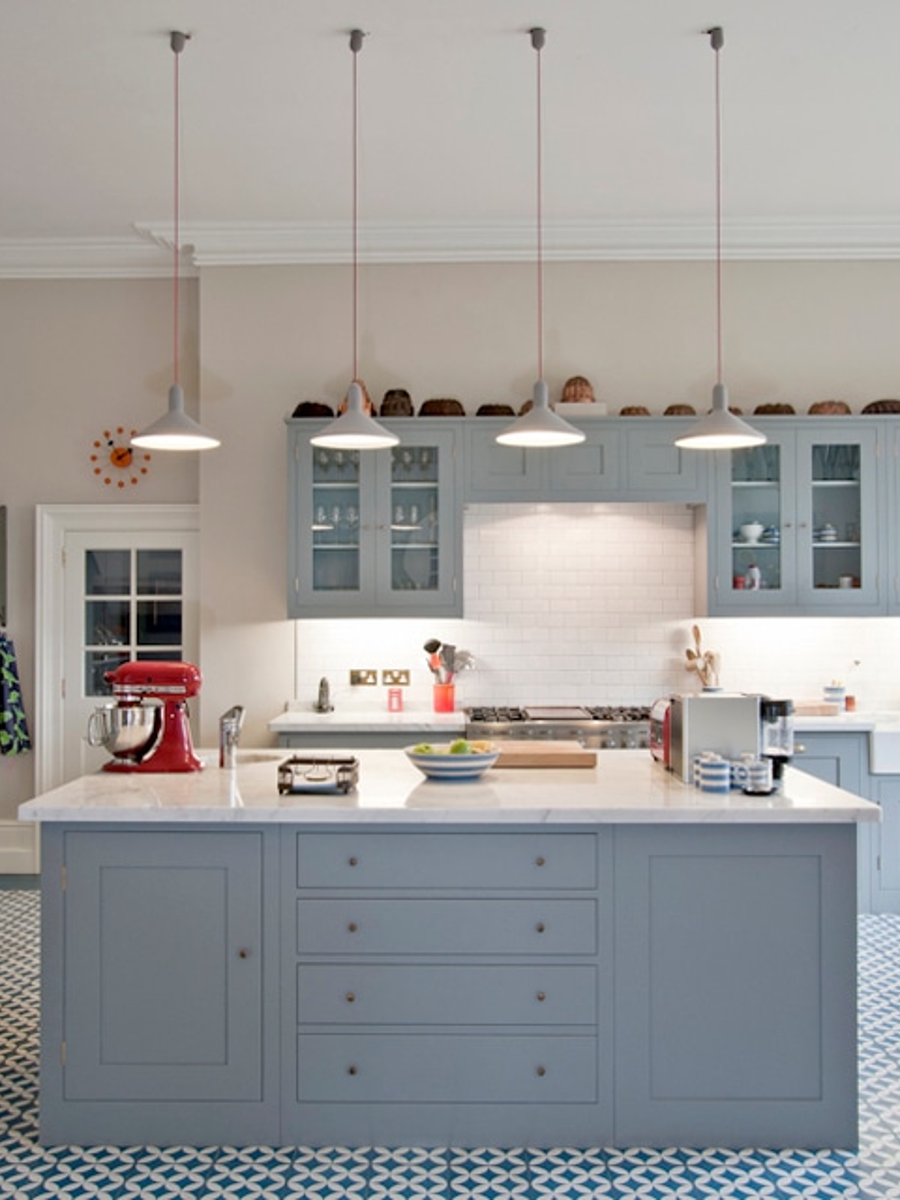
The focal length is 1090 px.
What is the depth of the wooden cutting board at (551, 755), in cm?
357.0
